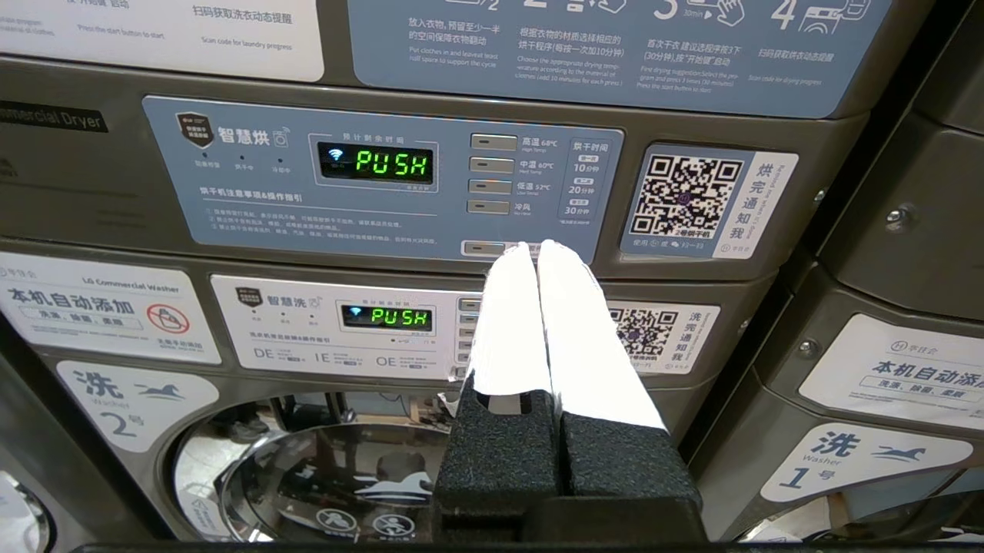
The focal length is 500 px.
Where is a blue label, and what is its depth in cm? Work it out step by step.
Position in the image: (729, 56)
Opposite edges: (354, 59), (862, 59)
Size in pixels = 862 - 354 = 508 px
Physical size ≈ 28.2 cm
Depth = focal length · physical size / size in pixels = 500 · 28.2 / 508 = 27.8 cm
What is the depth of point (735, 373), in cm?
51.9
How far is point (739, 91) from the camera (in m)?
0.288
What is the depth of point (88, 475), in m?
0.638
